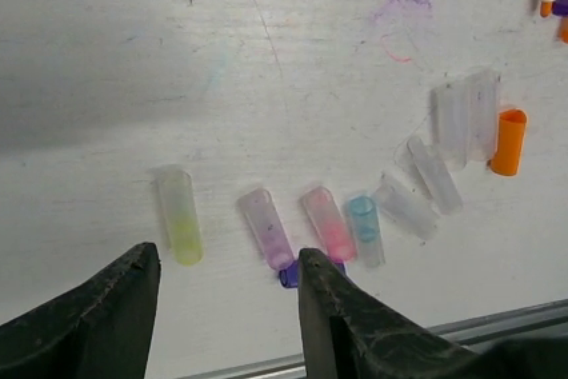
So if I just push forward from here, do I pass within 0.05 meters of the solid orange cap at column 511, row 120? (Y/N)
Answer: N.
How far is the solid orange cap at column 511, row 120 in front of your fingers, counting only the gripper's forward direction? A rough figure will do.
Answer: 0.10 meters.
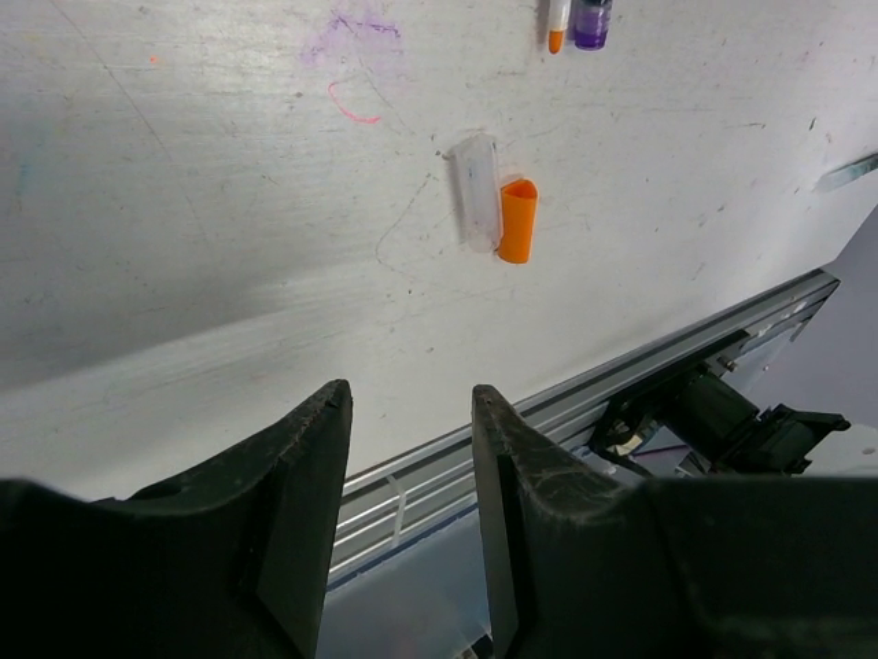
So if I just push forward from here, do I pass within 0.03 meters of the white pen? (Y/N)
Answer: N.
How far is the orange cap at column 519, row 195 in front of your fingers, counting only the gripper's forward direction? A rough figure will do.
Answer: 0.08 meters.
